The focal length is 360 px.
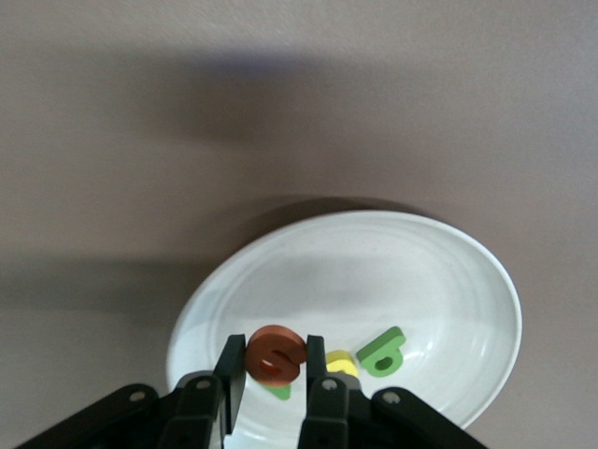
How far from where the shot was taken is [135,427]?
102 mm

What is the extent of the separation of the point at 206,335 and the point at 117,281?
0.06m

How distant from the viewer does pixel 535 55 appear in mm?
164

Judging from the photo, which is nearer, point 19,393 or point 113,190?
point 113,190

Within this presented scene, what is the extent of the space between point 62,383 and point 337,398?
0.20m

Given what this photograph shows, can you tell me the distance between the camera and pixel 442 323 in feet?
0.72

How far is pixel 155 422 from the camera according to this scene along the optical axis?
0.349 feet

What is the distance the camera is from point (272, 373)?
147 mm

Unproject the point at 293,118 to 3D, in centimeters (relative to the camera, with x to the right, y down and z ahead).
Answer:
(-0.3, -4.9, 16.6)

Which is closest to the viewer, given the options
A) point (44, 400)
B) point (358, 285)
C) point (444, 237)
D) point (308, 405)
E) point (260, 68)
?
point (308, 405)

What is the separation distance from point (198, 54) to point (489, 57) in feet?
0.42

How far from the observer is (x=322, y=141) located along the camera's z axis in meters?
0.17

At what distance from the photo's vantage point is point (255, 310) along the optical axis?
0.663ft

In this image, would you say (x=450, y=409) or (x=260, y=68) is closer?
(x=260, y=68)

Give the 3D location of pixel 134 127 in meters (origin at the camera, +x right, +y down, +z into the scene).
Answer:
(-0.075, -0.044, 0.161)

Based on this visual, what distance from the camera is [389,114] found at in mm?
170

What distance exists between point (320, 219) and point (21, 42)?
5.52 inches
